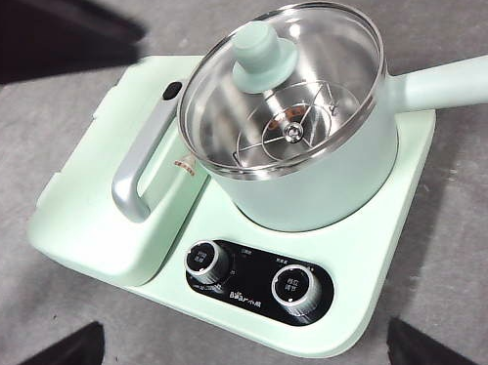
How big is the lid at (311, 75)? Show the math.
Actual span ≈ 15.4 cm
Edges: (186, 141), (381, 39)
Span in pixels = √((381 − 186)² + (141 − 39)²) = 220 px
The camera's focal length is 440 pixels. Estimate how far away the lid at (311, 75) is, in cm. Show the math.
Depth = focal length × actual span ÷ span in pixels = 440 × 15.4 ÷ 220 = 30.8 cm
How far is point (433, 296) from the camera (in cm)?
34.6
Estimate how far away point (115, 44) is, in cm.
17.8
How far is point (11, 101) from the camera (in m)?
0.795
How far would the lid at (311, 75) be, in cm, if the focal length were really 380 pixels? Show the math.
Depth = focal length × actual span ÷ span in pixels = 380 × 15.4 ÷ 220 = 26.6 cm
